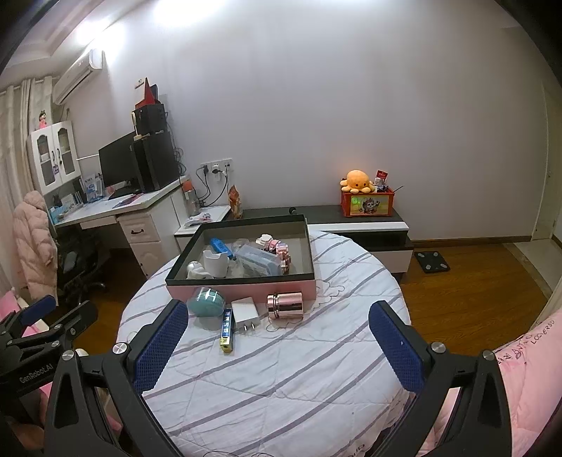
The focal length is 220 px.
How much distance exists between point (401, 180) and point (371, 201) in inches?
14.63

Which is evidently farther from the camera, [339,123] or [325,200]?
[325,200]

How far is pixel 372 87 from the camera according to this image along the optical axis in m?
1.021

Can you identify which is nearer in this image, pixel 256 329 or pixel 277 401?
pixel 277 401

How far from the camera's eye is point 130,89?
111.4 cm

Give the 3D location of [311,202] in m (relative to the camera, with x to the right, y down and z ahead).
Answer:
(0.241, -0.271, 1.487)

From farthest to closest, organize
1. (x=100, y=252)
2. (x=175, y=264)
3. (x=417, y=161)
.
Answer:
(x=100, y=252)
(x=417, y=161)
(x=175, y=264)

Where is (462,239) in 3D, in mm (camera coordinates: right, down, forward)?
(1693, -11, 1443)

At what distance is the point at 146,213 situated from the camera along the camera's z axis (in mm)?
1069

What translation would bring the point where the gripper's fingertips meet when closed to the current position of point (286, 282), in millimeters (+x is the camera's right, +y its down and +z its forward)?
(15, 31, 221)

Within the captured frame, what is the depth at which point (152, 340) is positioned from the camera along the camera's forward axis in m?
0.070

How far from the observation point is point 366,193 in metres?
1.194

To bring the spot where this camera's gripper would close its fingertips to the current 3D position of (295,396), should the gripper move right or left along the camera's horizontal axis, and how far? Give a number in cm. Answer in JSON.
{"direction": "right", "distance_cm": 2.3}

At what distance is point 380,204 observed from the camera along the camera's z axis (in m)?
1.218

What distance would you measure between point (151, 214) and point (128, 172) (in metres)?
0.615

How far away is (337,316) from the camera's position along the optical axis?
12.77 inches

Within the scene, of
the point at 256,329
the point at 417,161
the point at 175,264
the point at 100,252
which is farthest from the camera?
the point at 100,252

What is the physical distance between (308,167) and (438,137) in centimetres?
101.1

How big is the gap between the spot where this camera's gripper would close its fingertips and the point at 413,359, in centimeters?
8.5

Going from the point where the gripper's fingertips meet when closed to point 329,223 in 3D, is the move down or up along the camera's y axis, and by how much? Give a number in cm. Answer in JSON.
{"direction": "up", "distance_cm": 14.0}

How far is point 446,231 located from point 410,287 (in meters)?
0.719

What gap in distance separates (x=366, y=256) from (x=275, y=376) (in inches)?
12.48

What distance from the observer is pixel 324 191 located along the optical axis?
1.434 meters

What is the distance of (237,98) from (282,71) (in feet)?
1.114

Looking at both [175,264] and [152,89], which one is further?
[152,89]

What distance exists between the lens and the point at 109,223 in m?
1.123

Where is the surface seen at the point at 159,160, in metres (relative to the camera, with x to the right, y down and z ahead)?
(-0.761, -0.527, 1.194)
